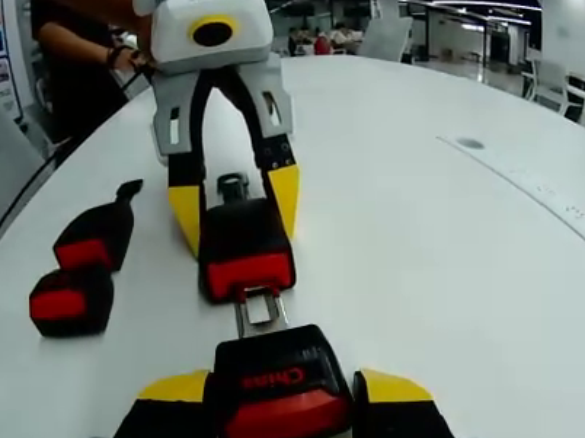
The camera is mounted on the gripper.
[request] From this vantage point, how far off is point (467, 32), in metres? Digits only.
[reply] 4.773
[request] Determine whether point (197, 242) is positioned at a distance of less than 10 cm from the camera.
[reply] No
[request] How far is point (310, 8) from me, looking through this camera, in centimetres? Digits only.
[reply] 557.0
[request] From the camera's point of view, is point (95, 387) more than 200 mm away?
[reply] No
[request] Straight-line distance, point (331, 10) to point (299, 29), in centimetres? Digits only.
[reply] 86.3
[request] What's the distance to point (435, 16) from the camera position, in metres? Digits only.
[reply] 5.010
